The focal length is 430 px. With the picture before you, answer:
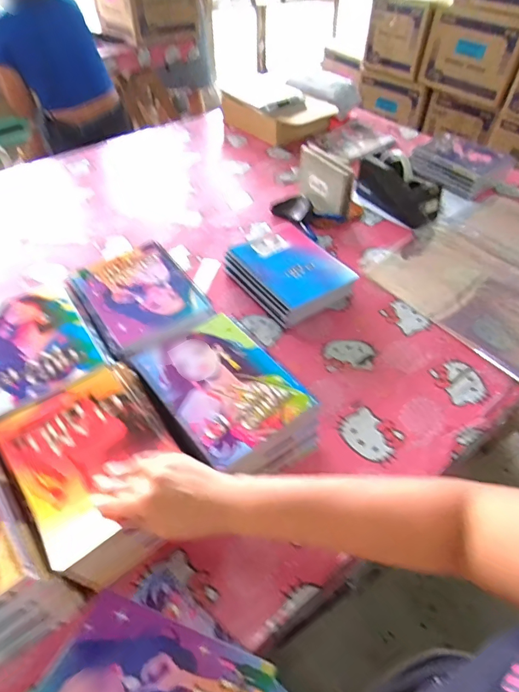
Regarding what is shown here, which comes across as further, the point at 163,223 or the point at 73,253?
the point at 163,223

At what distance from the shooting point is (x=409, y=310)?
778 millimetres

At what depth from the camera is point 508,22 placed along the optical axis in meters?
1.568

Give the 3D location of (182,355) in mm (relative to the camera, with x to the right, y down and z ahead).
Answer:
(-103, 12, 570)

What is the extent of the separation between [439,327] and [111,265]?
56.5cm

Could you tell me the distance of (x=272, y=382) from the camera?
0.547 m

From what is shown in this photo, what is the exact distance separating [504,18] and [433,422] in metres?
1.753

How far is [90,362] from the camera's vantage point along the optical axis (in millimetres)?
560

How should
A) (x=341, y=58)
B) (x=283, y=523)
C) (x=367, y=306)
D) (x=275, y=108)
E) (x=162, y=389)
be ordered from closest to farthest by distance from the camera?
(x=283, y=523)
(x=162, y=389)
(x=367, y=306)
(x=275, y=108)
(x=341, y=58)

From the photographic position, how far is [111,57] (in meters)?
1.948

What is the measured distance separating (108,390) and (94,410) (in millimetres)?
30

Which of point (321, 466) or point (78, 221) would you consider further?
point (78, 221)

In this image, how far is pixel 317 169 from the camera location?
3.082 ft

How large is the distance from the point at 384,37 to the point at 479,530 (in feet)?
8.123

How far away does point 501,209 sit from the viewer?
1.021 meters

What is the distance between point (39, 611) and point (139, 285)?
0.434 metres

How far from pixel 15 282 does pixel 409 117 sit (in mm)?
2028

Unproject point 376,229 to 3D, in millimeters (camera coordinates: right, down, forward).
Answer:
(264, -263, 963)

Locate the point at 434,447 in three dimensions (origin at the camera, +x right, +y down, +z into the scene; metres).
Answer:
(0.244, 0.142, 0.597)

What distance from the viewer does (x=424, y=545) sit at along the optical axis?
343mm

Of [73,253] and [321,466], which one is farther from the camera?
[73,253]

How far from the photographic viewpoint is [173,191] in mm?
1113

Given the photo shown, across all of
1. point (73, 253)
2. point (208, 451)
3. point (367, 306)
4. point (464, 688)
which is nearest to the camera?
point (464, 688)
